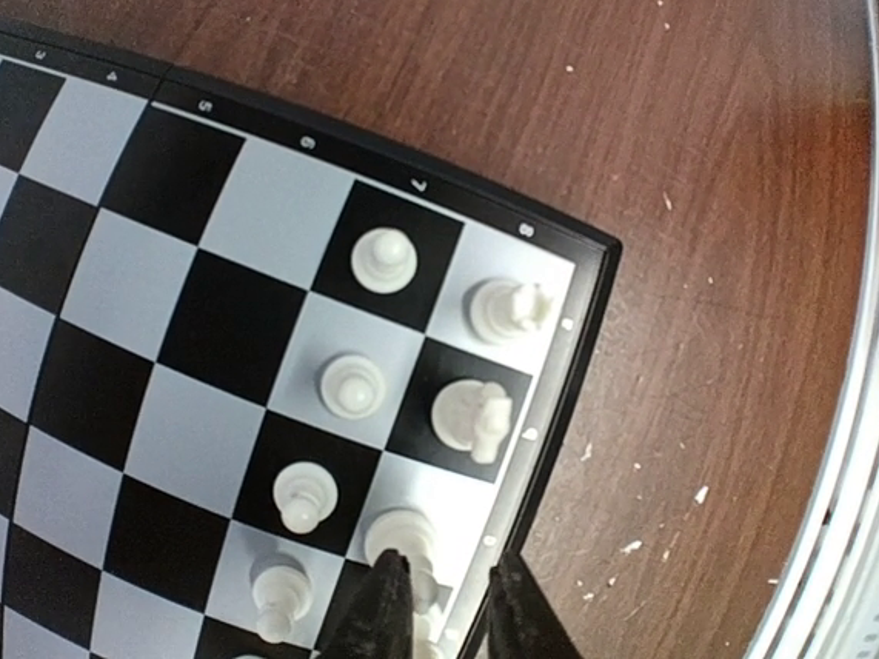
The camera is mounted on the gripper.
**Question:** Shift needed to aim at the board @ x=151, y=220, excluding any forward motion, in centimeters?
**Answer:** left 7.9 and up 5.7

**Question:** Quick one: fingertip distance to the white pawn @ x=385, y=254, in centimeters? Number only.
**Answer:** 7.4

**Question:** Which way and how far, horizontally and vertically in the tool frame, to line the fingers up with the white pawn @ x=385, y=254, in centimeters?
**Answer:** left 1.6 and up 4.6

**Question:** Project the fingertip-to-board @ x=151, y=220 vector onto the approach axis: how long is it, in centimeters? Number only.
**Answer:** 5.4

